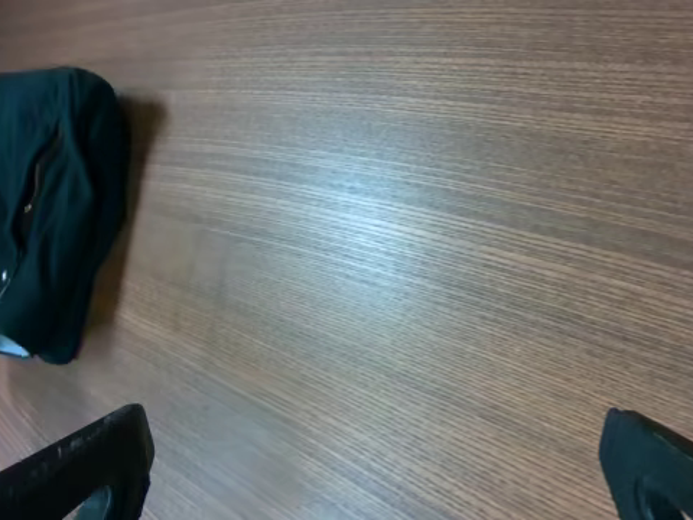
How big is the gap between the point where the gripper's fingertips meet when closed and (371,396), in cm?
18.8

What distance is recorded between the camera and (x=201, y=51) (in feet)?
1.320

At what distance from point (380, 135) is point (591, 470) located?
0.218m

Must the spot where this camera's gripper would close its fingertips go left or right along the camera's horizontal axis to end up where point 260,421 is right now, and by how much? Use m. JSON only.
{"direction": "left", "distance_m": 0.065}

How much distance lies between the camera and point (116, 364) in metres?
0.415

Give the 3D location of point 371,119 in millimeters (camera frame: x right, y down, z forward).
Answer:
(17, -90, 300)

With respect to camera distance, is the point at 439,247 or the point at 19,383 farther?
the point at 19,383

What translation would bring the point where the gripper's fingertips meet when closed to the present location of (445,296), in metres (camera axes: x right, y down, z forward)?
(0.048, -0.014, 0.165)

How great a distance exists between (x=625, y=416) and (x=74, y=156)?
0.454 meters

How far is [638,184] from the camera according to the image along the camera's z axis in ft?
0.693

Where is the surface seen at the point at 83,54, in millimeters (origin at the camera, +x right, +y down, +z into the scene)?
(-273, -215, 509)

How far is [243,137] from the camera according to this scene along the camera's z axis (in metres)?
0.362

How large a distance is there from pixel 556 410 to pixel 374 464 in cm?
11.0

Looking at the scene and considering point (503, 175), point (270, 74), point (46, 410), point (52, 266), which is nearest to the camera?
point (503, 175)

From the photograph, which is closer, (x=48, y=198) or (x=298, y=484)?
(x=298, y=484)

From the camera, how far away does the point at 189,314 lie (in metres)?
0.372

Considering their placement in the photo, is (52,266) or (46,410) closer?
(52,266)

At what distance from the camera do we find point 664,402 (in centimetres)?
19.6

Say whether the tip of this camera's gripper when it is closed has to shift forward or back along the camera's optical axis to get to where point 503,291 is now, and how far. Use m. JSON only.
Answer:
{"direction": "forward", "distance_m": 0.147}

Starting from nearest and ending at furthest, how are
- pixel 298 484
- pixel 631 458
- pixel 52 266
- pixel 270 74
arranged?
pixel 631 458 → pixel 298 484 → pixel 270 74 → pixel 52 266

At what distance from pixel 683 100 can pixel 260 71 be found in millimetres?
280

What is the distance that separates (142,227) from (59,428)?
8.09 inches

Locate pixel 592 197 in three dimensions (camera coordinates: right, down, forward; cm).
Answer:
(12.2, -3.1, 22.2)

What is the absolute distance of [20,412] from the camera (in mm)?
491

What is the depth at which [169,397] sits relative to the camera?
14.73 inches

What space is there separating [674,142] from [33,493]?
0.254 metres

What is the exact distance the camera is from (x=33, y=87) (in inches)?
17.17
